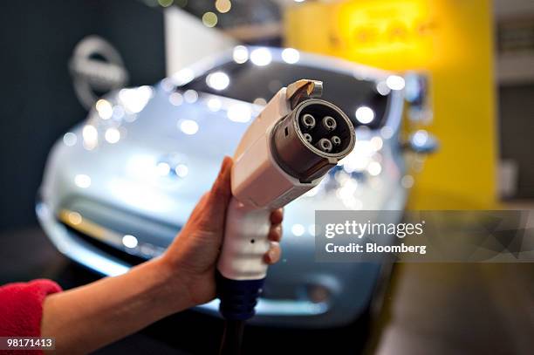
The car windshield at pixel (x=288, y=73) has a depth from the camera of 264.4 centimetres.
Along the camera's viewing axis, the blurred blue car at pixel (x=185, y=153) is 298.8 centimetres out.
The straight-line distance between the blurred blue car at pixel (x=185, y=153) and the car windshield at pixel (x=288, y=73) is 76.9 centimetres.
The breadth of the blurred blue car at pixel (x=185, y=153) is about 199.9 centimetres.
